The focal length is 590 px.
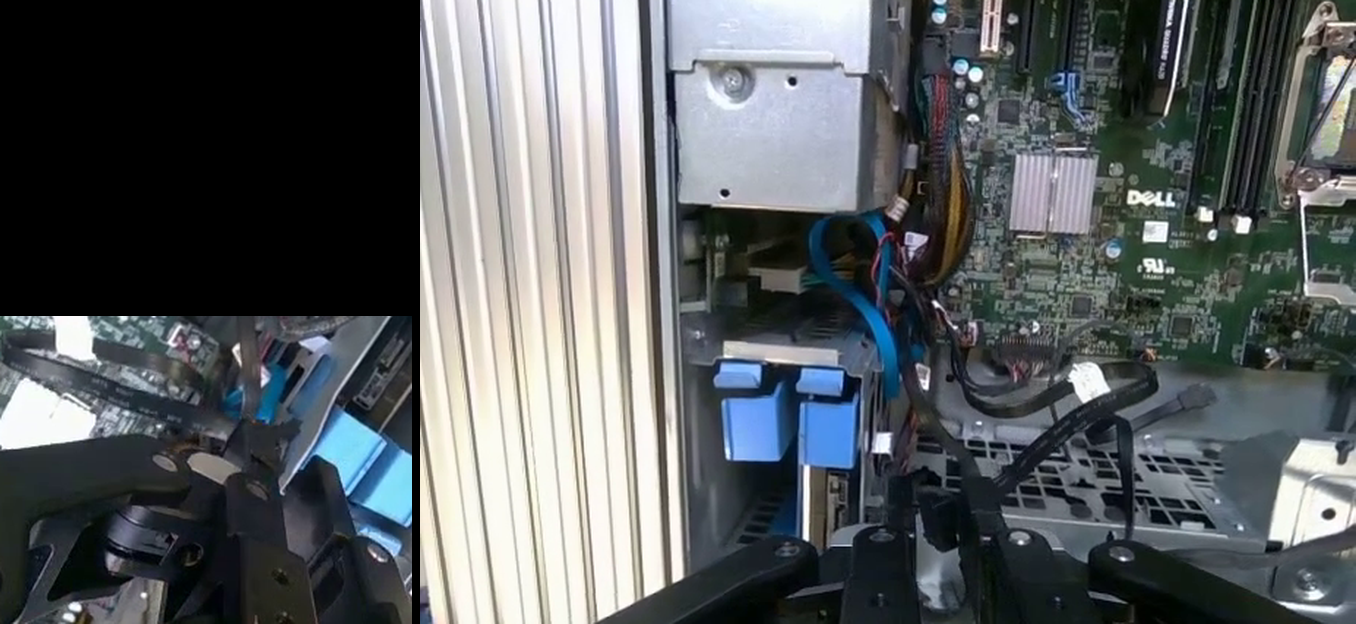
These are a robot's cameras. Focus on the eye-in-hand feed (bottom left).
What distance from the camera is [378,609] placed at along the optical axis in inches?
3.84

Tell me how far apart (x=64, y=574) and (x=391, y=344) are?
15.5 centimetres

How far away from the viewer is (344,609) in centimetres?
10.7

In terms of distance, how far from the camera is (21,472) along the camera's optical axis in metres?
0.090

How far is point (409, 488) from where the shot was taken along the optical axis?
0.731 feet

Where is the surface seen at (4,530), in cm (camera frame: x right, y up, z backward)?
(-2.6, -0.8, -7.8)

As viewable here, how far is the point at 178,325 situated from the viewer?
323 millimetres

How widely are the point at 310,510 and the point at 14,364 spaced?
10.9 cm

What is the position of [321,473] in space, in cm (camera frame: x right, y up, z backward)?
(2.9, -0.1, -14.4)

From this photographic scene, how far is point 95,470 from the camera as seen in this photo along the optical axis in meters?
0.100

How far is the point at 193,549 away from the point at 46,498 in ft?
0.105

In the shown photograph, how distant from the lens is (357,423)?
8.31 inches

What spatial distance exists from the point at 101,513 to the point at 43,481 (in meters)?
0.012

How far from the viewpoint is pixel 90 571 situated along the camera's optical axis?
104mm

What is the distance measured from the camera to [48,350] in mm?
220

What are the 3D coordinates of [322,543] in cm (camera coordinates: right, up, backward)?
(2.5, -1.6, -12.5)
